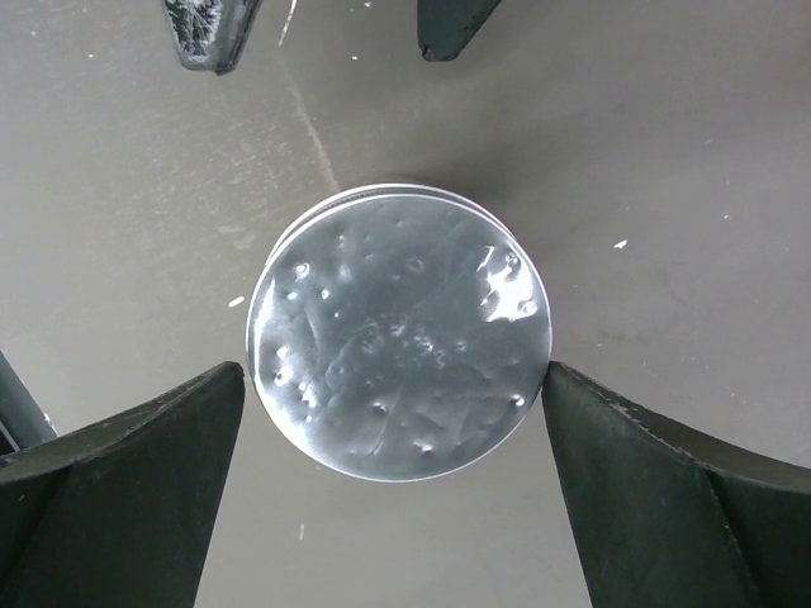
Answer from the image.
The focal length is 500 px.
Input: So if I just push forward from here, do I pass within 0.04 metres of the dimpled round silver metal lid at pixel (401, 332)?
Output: Yes
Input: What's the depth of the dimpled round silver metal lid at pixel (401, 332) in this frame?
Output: Looks like 0.134 metres.
